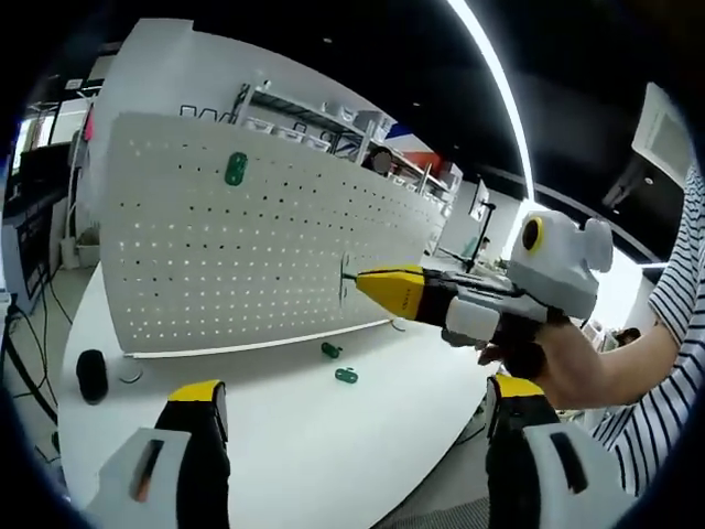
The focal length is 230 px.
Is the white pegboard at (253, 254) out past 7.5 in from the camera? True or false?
true
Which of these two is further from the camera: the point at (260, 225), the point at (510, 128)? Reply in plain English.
The point at (510, 128) lies farther out.
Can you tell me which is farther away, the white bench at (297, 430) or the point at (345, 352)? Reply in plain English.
It's the point at (345, 352).
